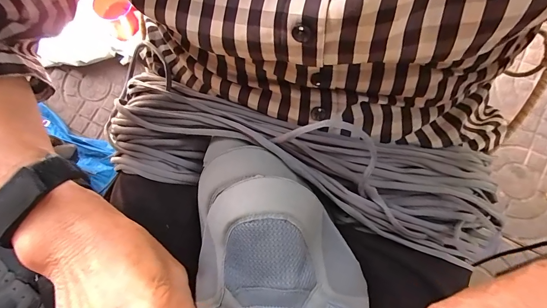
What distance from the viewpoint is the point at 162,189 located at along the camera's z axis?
0.267 metres

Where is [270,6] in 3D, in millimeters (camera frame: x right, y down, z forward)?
(-3, -85, 176)

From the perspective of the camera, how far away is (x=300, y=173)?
0.842ft

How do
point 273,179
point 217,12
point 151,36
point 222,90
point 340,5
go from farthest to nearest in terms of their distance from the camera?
point 151,36
point 222,90
point 273,179
point 217,12
point 340,5

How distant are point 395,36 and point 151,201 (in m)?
0.225

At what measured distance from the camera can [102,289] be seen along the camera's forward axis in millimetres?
163

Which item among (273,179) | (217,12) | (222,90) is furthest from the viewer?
(222,90)

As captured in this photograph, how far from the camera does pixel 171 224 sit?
0.266 metres

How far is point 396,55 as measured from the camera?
0.185 meters

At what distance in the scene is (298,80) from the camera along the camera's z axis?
9.13 inches

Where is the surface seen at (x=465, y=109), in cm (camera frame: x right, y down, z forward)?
(17.4, -4.1, 29.5)

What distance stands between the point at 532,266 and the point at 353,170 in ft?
0.400

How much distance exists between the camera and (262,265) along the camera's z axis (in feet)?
0.701

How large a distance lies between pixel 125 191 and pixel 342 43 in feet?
0.755

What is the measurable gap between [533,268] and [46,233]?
0.932 ft

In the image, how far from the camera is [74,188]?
0.189m

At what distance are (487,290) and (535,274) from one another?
1.01 inches

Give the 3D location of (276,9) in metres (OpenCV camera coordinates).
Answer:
(0.001, -0.082, 0.174)

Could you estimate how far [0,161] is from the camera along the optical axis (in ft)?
0.582

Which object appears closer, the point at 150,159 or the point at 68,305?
the point at 68,305

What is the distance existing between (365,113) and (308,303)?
6.12 inches

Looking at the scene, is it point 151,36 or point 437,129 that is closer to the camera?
point 437,129

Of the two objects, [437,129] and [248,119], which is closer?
[248,119]
